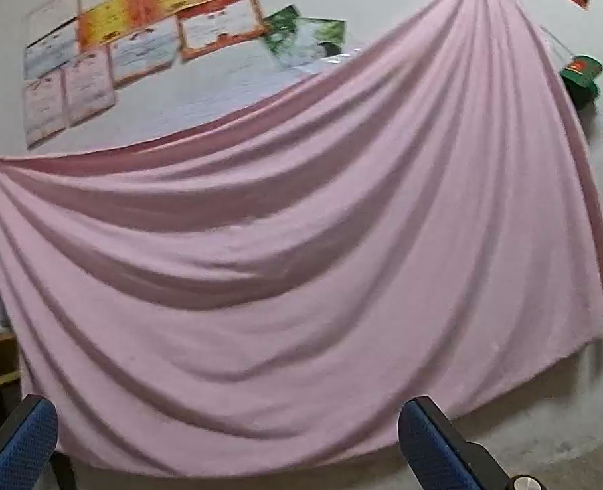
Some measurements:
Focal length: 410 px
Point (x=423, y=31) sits 1.033 m from the camera.
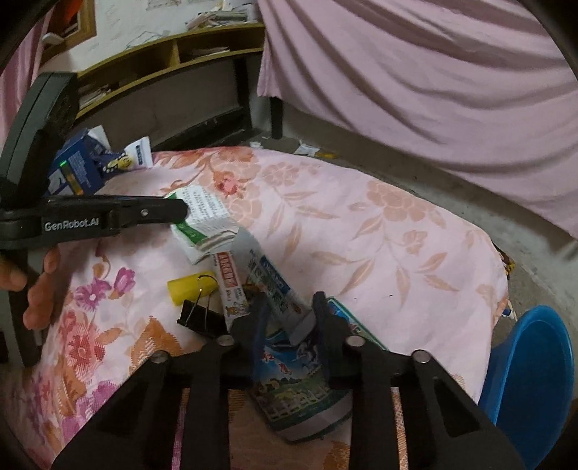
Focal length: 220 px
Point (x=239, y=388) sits 0.065 m from the camera.
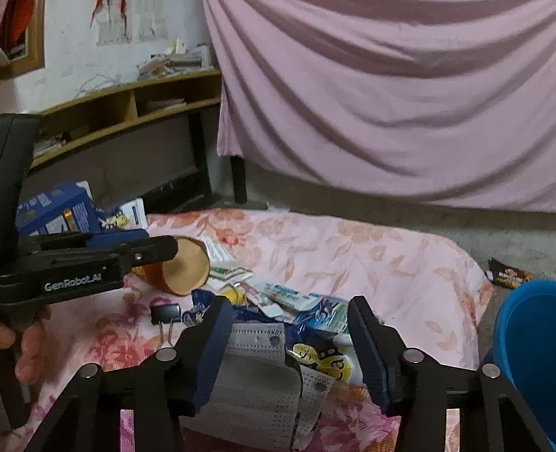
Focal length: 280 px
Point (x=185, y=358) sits 0.074 m from the camera.
